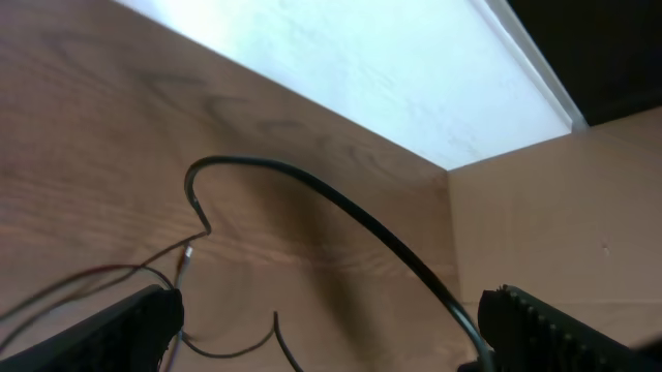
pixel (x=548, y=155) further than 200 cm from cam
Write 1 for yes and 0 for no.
0
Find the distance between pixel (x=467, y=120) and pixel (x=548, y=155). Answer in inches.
Roughly 10.7 in.
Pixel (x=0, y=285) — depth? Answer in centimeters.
The depth is 33.6 cm.
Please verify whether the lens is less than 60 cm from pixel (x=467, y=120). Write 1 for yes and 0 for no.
0
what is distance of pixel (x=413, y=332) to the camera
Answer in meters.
I'd estimate 0.776 m.
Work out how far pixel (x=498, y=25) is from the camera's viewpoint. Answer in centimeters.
Depth: 53.7 cm.
